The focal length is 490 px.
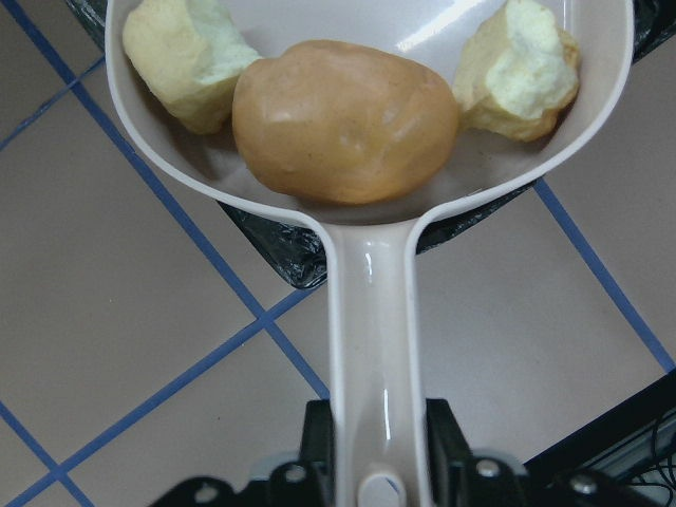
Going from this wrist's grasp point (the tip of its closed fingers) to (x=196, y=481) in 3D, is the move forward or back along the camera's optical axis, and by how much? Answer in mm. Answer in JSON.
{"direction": "back", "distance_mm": 54}

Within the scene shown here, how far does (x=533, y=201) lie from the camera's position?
408 mm

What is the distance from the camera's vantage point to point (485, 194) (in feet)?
0.552

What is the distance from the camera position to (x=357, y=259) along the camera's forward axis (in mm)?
162

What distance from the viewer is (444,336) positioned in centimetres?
43.1

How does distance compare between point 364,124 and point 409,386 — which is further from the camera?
point 364,124

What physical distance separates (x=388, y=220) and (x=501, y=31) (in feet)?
0.290

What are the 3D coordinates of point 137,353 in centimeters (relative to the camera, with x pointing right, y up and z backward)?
(-18.4, -9.1, -44.7)

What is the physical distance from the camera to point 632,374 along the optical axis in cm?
43.1

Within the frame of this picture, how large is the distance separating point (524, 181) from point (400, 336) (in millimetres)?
71

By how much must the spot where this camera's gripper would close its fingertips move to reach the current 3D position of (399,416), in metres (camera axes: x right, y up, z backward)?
(0.006, 0.010, 0.018)

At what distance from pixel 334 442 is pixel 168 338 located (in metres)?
0.340

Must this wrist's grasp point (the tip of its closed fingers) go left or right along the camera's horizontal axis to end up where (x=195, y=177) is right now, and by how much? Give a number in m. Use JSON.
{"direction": "left", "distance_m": 0.069}

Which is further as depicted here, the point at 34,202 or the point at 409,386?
the point at 34,202

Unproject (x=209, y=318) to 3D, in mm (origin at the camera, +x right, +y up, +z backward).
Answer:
(-116, -58, -437)

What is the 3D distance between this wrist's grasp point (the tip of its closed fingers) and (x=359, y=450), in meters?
0.021

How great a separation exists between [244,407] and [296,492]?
366 mm

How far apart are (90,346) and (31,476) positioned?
153mm

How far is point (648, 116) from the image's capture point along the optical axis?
39.0 cm

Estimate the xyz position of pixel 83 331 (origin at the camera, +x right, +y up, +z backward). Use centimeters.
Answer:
(-23.3, -7.1, -44.7)

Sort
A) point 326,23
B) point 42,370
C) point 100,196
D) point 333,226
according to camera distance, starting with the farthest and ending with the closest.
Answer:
point 42,370
point 100,196
point 326,23
point 333,226

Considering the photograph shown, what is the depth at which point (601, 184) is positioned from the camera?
40.4 centimetres

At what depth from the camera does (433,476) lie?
141 mm

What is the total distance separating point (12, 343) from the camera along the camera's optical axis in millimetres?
452

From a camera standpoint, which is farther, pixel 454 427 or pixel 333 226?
pixel 333 226

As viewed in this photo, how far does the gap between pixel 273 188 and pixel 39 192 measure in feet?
1.078

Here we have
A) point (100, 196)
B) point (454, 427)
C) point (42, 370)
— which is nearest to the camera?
point (454, 427)
